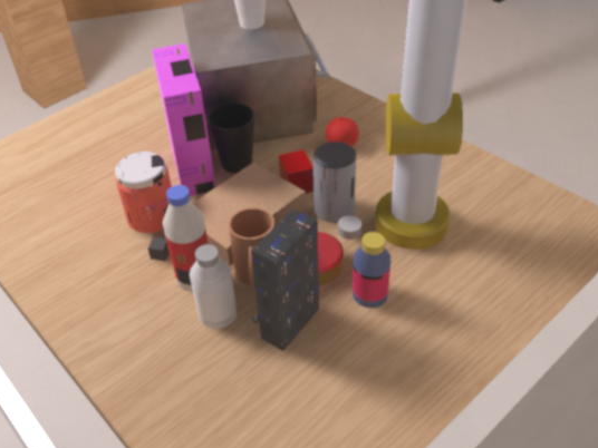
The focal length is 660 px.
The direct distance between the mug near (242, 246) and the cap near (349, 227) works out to 197 mm.
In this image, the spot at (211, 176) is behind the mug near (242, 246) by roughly 191 mm.
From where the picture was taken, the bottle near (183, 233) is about 898 mm away.
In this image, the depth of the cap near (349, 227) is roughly 1044 mm.
